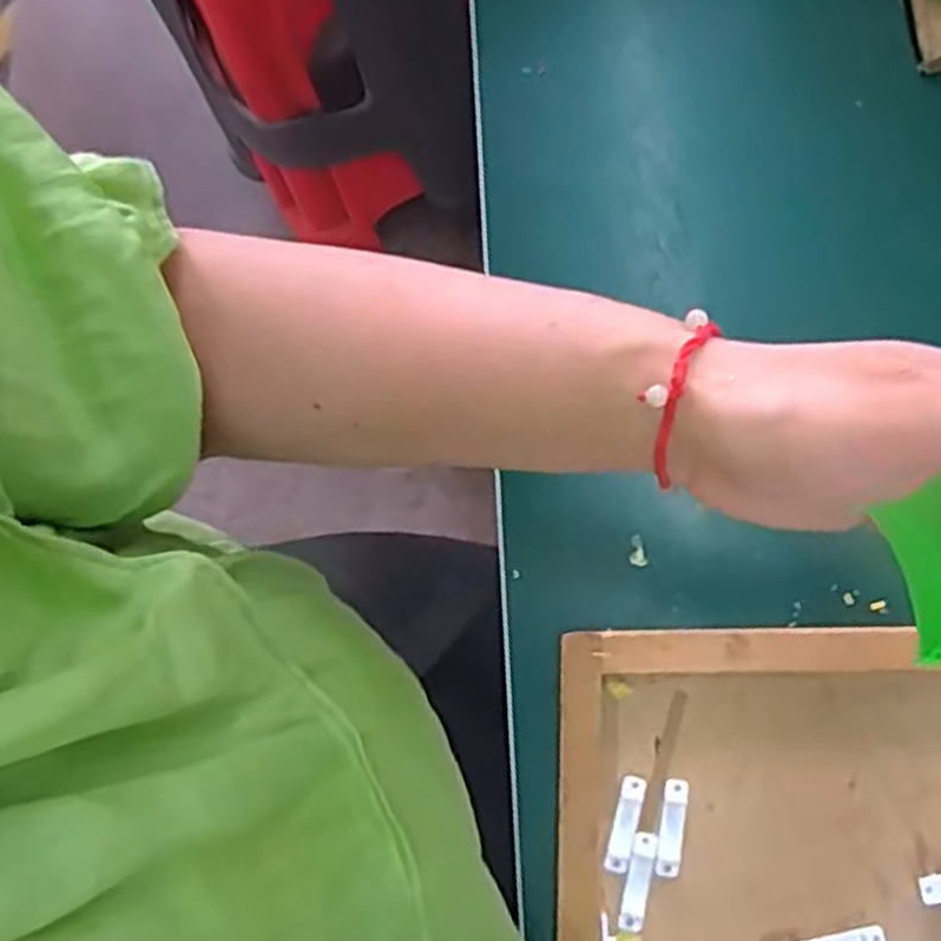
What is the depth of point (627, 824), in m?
0.37
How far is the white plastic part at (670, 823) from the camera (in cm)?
37.1
